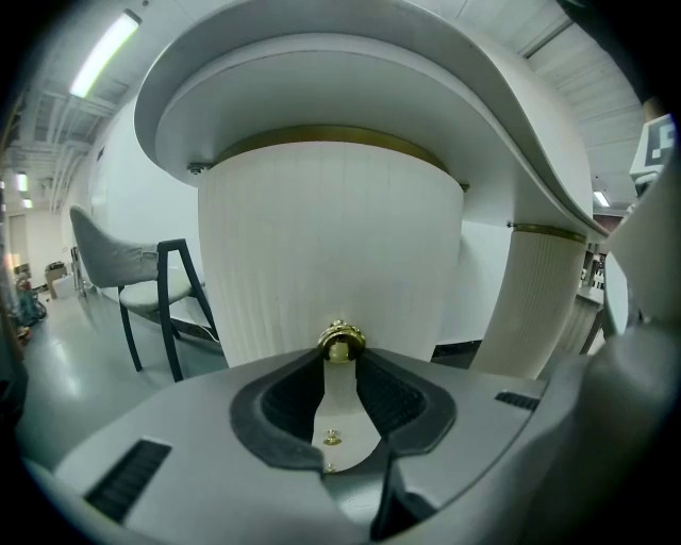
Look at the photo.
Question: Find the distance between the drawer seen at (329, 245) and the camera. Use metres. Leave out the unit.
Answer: 0.107

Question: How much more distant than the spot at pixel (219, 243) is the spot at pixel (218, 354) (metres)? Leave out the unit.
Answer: 0.617

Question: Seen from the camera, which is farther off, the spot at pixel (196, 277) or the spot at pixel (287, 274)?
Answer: spot at pixel (196, 277)

